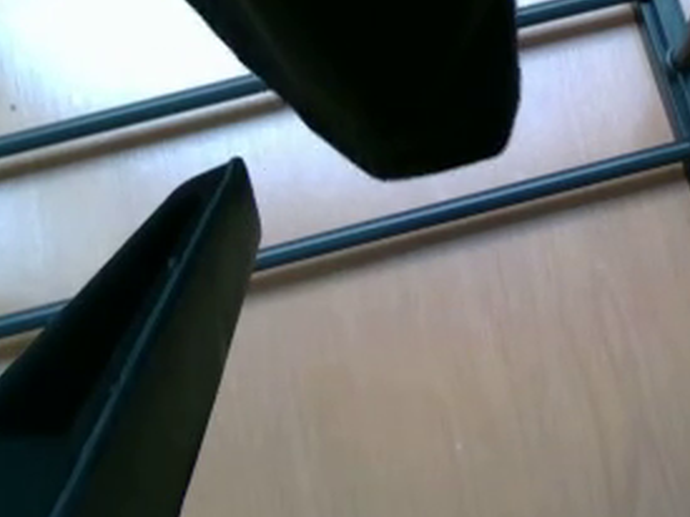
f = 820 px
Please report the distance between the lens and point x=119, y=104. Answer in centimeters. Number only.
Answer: 75.4
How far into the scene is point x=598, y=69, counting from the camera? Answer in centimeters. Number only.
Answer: 69.6
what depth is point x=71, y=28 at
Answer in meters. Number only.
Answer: 0.777
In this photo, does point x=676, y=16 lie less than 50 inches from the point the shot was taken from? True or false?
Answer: True.
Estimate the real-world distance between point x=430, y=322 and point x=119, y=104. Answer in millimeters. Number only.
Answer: 331
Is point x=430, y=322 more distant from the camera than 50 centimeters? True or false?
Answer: True.
